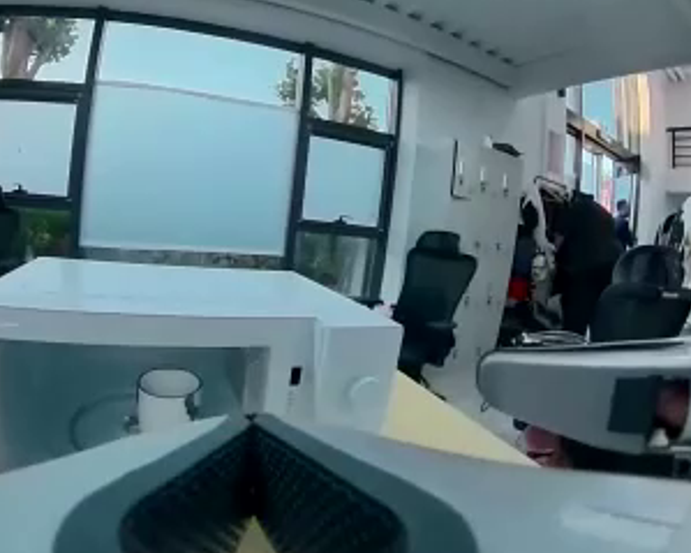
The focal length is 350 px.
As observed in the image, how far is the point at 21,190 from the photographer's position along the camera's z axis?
1684mm

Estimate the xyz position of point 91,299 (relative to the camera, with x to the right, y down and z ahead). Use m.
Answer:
(-0.238, 0.026, 0.273)

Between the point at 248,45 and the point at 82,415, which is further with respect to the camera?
the point at 248,45

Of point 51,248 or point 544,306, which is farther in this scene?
point 544,306

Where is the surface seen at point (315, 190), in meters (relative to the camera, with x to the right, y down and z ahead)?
(-0.227, -0.696, 2.805)

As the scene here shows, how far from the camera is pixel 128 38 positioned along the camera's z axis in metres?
1.86

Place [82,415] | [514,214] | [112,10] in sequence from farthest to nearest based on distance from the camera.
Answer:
[514,214] > [112,10] > [82,415]

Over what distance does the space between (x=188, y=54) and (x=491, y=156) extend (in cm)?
245.8

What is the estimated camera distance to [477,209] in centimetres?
271.7

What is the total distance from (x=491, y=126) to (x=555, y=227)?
1.17 m

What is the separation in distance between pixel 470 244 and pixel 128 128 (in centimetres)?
268.0

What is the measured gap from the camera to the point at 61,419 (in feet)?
1.13

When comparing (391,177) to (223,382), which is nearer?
(223,382)

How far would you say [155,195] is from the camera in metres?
2.18

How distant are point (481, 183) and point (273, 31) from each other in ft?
6.52

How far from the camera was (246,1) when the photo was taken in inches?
80.31

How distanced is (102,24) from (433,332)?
10.022 feet

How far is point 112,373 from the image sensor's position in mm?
430

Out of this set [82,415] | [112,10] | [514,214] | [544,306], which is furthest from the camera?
[544,306]

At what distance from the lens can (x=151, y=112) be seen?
2.06 metres

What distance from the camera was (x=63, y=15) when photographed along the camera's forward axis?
61.17 inches

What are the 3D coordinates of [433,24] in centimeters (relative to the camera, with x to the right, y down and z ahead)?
(85.8, -207.6, 262.3)

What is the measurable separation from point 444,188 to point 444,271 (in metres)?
0.75
